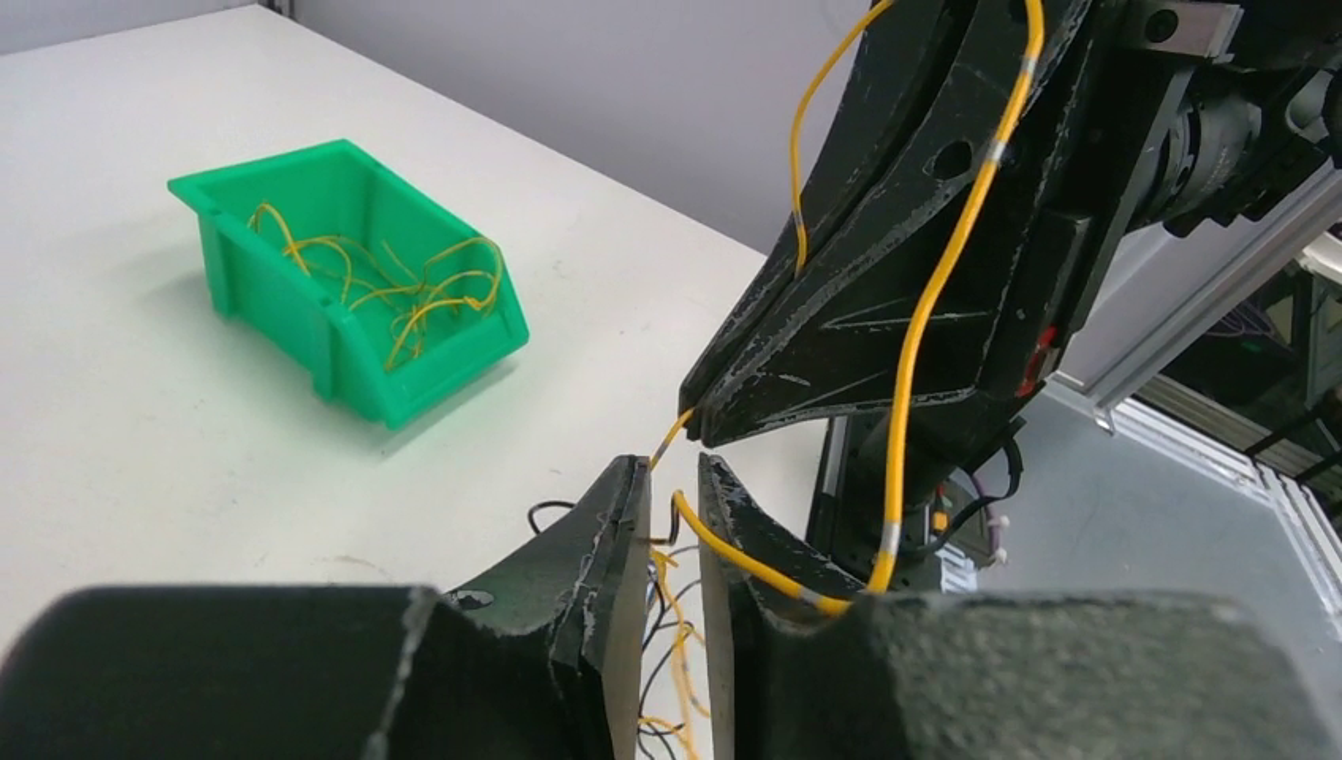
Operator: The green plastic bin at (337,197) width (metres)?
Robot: 0.131 metres, roughly.
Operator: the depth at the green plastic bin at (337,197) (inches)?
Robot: 18.4 inches.
